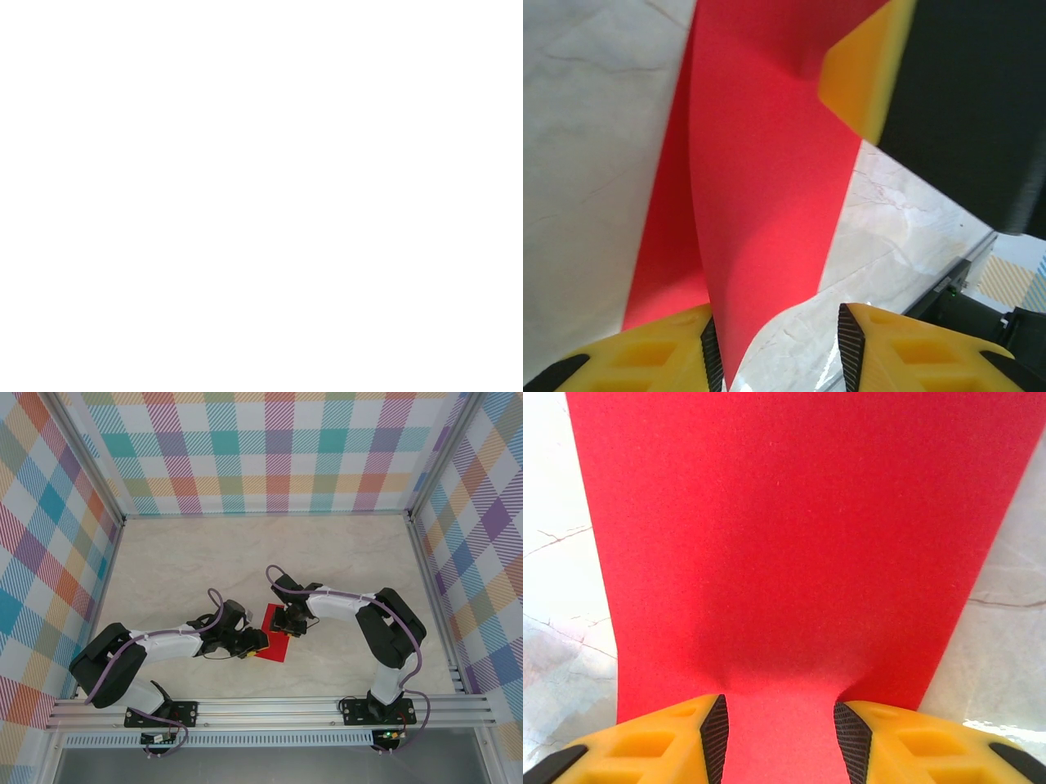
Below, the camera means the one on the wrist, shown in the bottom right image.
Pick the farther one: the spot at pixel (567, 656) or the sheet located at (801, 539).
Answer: the spot at pixel (567, 656)
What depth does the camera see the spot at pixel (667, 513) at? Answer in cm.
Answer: 7.9 cm
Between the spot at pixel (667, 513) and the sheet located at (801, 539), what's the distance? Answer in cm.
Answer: 3.4 cm
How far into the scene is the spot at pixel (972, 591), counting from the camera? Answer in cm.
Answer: 6.4 cm
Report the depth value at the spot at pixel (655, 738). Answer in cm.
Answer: 7.0 cm
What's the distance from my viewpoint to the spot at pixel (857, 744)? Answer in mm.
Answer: 77 mm
